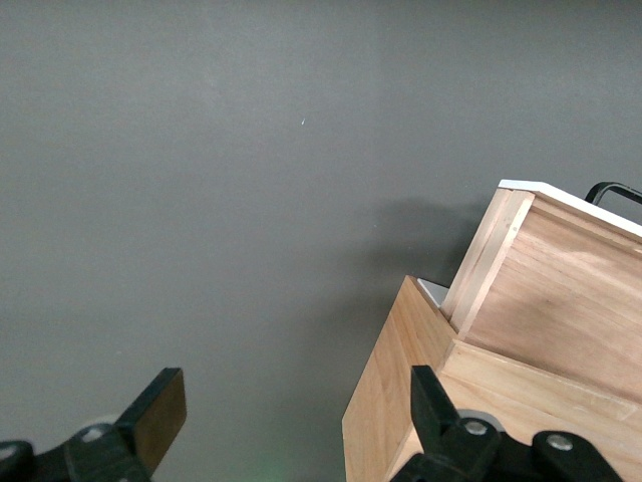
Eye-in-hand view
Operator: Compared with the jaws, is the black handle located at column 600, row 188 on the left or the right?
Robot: right
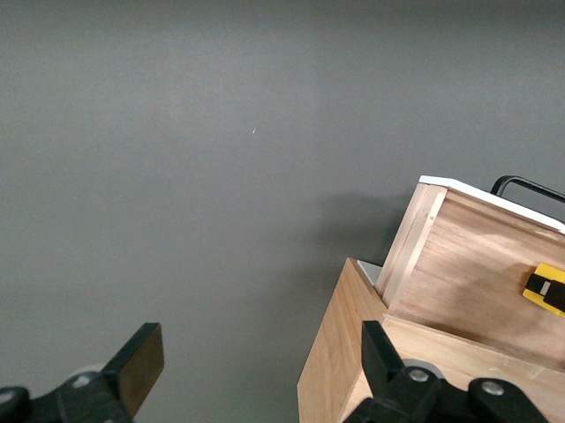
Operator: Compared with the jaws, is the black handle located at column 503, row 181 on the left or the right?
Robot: right
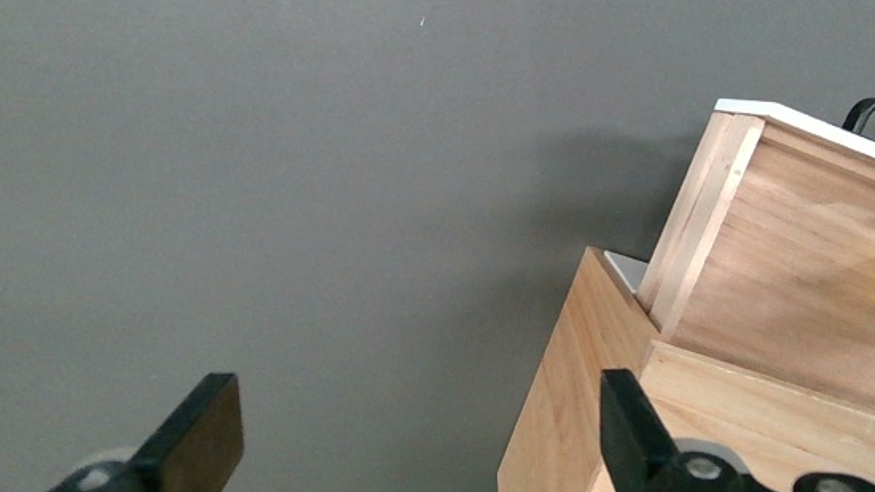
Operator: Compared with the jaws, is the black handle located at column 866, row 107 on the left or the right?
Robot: right
